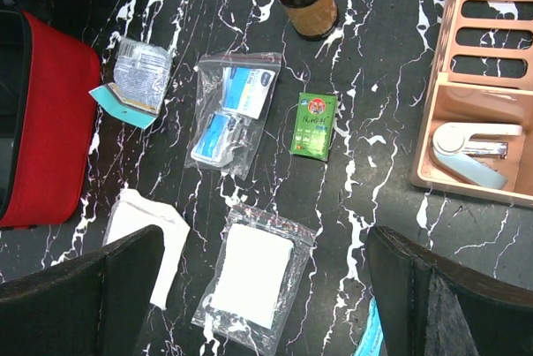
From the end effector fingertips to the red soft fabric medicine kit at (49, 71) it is 33 centimeters.
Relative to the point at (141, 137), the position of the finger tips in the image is lower.
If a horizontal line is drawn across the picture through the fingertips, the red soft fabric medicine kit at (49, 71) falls above it.
